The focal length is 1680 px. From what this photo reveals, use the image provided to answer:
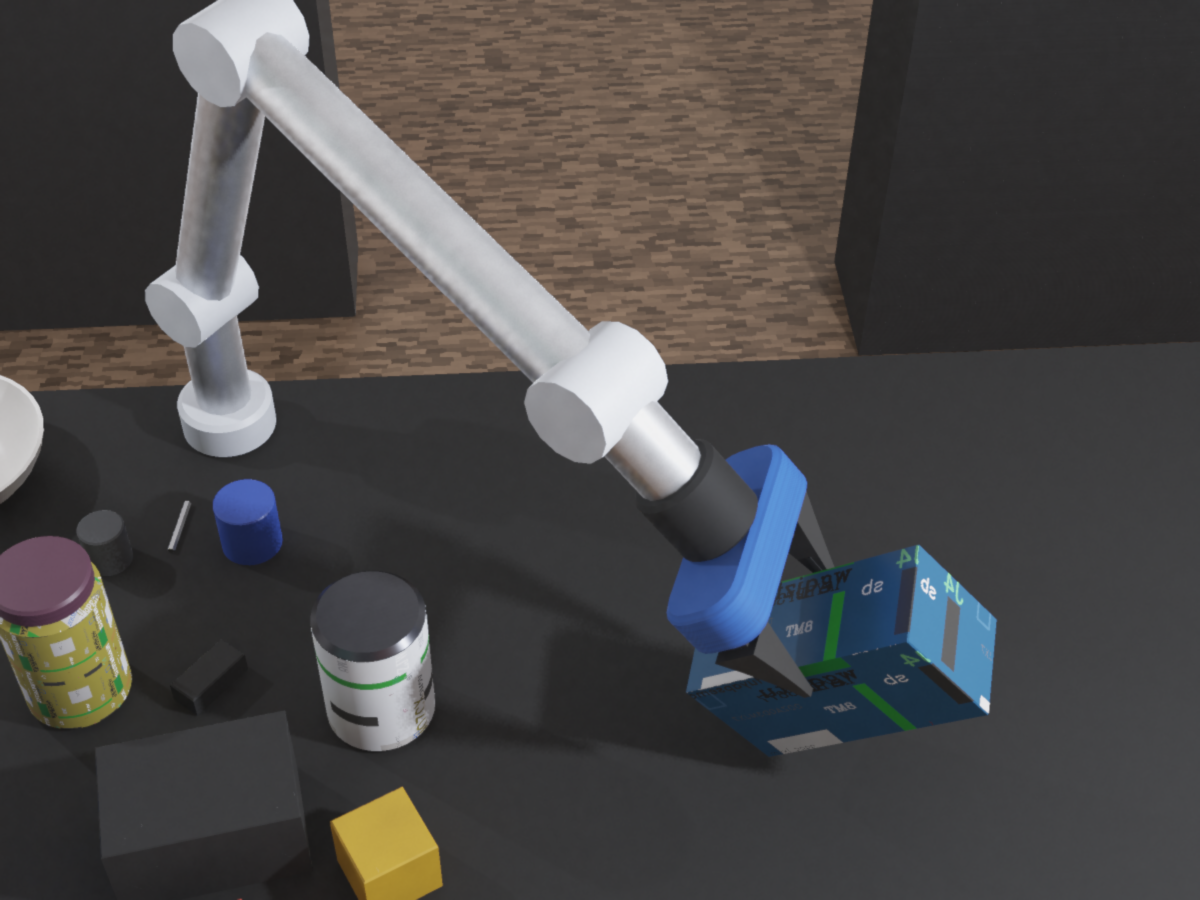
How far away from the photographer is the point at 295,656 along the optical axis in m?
1.189

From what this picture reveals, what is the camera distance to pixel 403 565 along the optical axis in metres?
1.248

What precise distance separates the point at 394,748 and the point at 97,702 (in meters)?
0.202

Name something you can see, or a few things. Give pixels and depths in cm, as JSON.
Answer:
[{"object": "box", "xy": [861, 657], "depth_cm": 98.2}, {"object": "cylinder", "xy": [247, 522], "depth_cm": 121.2}]

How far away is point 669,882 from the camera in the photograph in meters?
1.071

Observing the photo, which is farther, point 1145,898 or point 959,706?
point 1145,898

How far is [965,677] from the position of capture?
3.262ft

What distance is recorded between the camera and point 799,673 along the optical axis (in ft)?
3.297

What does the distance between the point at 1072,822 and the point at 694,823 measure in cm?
24.9

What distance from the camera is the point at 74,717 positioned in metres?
1.129

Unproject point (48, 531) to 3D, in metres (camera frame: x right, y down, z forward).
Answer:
(-0.416, 0.061, 1.266)

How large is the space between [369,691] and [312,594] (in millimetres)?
167

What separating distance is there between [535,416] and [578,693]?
11.84 inches

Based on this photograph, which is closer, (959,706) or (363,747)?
(959,706)

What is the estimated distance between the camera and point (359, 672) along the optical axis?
1.065 m

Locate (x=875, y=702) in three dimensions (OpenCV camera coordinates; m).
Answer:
(0.167, 0.153, 1.020)

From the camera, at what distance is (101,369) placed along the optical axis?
2523 mm

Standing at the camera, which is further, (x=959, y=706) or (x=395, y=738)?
(x=395, y=738)
